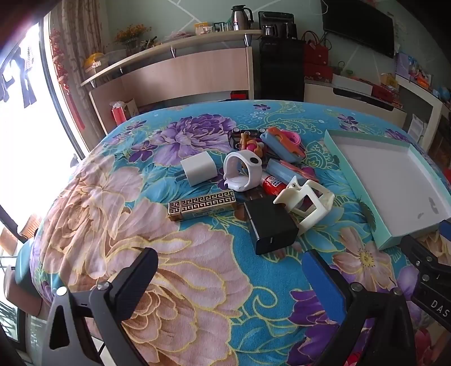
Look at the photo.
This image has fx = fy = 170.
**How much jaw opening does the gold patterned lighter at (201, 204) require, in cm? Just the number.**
2.3

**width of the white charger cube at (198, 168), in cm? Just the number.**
4.2

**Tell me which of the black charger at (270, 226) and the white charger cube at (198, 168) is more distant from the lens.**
white charger cube

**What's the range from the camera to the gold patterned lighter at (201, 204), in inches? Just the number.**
7.7

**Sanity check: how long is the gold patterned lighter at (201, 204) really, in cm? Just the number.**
8.0

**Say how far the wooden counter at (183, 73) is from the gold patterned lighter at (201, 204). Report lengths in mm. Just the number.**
1495

